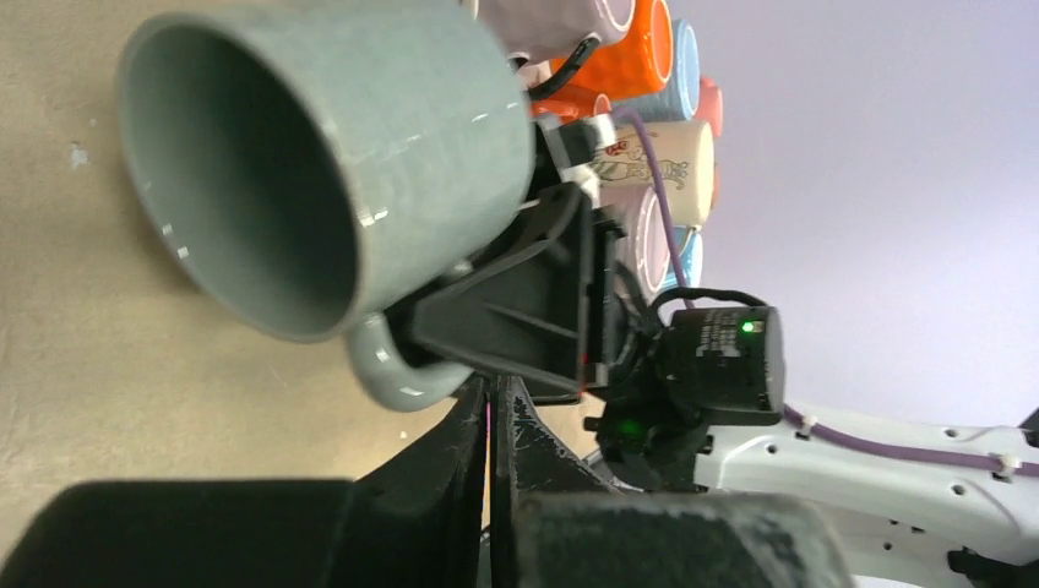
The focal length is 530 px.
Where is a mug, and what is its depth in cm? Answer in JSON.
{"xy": [261, 199], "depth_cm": 18.5}
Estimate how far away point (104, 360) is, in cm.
17.8
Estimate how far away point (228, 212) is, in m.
0.18
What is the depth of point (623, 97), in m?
0.46
